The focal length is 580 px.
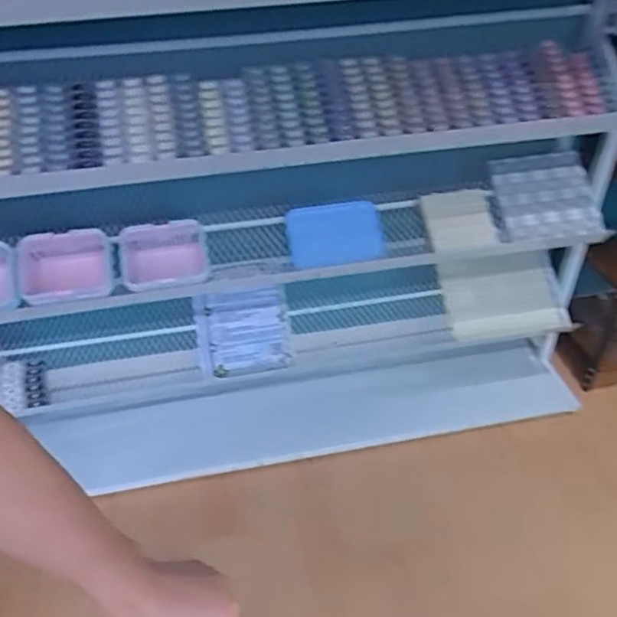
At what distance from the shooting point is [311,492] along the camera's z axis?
1.39 metres

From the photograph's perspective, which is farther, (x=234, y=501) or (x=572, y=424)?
(x=572, y=424)

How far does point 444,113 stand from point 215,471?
3.189 ft

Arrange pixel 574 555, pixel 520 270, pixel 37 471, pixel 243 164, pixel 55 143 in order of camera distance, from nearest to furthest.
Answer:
pixel 37 471 → pixel 55 143 → pixel 243 164 → pixel 574 555 → pixel 520 270

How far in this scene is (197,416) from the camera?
5.311 ft

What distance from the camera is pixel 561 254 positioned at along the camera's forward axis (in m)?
1.42

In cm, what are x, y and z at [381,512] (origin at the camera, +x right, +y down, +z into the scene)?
(17.0, 47.5, 134.5)

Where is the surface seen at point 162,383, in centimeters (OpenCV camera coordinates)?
(-39.7, 20.3, 157.1)

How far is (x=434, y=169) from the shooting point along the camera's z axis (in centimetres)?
119.0

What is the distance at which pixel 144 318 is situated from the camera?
1332mm

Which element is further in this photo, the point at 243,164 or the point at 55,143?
the point at 243,164

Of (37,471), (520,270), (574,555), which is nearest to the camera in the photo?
(37,471)

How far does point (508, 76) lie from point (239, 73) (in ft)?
1.62

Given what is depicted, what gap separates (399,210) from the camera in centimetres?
130.8

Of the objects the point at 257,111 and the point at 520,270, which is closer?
the point at 257,111

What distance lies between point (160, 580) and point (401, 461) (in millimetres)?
1056

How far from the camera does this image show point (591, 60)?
1.10 metres

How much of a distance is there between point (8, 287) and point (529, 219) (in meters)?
1.07

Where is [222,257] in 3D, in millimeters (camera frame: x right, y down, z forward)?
(-192, -114, 1289)

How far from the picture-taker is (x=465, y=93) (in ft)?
3.56

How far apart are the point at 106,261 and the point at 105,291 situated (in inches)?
2.49

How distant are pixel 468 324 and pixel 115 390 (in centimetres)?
97.1

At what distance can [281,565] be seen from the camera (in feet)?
3.99
